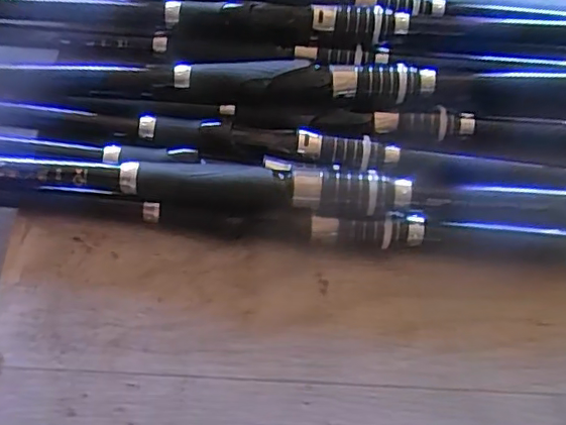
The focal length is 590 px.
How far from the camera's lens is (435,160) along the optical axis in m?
0.442

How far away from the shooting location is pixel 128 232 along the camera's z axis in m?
0.412

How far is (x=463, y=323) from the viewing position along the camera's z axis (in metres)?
0.408

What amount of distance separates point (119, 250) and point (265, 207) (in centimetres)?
10.7

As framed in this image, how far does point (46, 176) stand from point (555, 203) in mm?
337

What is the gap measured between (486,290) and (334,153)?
0.137 metres

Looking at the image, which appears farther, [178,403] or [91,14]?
[91,14]

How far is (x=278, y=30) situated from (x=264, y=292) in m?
0.205

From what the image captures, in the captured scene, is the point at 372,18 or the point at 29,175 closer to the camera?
the point at 29,175

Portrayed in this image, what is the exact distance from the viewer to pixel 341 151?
1.409ft

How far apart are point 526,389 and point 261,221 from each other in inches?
7.67

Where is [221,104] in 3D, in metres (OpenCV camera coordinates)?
(-0.047, -0.082, 0.440)

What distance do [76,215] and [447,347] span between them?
26.7 centimetres

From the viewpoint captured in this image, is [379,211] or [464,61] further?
[464,61]

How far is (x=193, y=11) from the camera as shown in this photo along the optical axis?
45.7 centimetres

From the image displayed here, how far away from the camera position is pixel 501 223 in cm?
41.3

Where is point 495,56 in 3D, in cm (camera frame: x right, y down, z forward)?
(16.8, -12.5, 48.0)

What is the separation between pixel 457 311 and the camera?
410mm

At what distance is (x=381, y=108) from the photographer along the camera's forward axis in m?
0.443

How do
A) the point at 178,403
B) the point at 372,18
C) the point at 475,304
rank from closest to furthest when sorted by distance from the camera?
the point at 178,403
the point at 475,304
the point at 372,18

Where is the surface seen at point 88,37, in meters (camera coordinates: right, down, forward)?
(-0.159, -0.143, 0.462)

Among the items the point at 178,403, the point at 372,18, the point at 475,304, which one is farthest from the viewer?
the point at 372,18

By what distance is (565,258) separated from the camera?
418 mm
